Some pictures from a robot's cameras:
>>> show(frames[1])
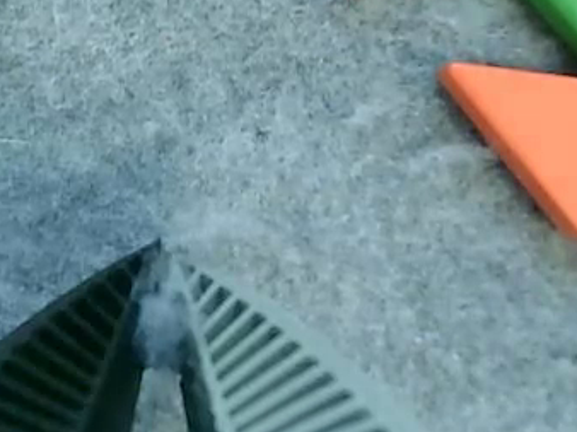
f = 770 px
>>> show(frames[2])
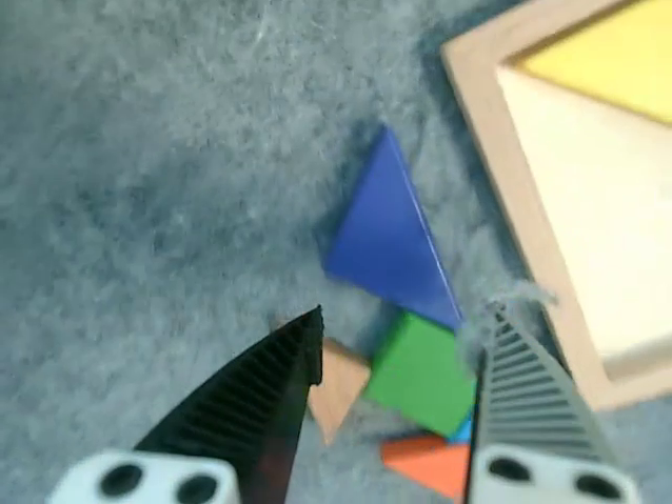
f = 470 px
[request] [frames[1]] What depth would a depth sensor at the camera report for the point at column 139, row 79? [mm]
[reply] about 133 millimeters
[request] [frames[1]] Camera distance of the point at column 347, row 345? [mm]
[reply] about 134 millimeters
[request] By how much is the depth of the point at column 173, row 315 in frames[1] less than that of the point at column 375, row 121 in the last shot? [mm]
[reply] 23 millimeters
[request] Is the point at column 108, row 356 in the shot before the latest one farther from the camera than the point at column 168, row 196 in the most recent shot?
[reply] no
